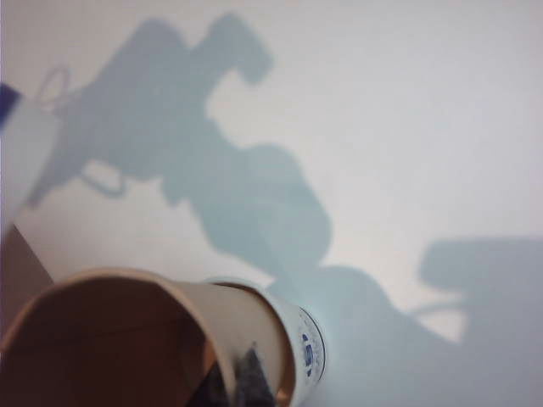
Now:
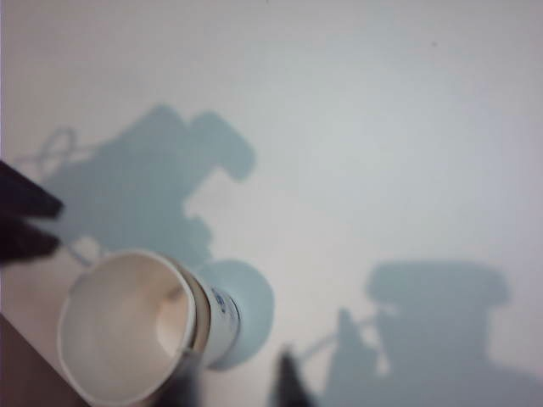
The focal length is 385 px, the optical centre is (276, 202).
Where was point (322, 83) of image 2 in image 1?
[452, 35]
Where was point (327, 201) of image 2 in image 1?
[448, 198]
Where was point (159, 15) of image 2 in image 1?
out of view
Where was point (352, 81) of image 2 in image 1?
[496, 33]
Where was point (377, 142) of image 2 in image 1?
[531, 119]
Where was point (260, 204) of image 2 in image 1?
[354, 195]
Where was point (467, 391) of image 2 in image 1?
out of view
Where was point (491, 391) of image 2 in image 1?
out of view
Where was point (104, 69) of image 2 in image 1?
[177, 21]
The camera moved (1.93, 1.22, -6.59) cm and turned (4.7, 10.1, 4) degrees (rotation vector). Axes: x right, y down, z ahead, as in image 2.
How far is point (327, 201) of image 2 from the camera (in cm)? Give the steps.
Match in image 1: (448, 198)
Lens distortion: small
With the camera's turn undone = (448, 198) rotated by (-4.7, -10.1, -4) degrees = (372, 220)
Disparity in x = 372 - 327 = 45 px
Pixels from centre = 372 - 276 = 96 px
Depth = (focal length · move right - pixels from centre · move ahead) / disparity = (385 · 1.93 - 96 · (-6.59)) / 45 = (743.05 - (-632.64)) / 45 = 1375.69 / 45 = 30.6 cm
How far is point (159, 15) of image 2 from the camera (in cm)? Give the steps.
Match in image 1: out of view, so can't triangulate
Depth by eye ≈ 41.0 cm
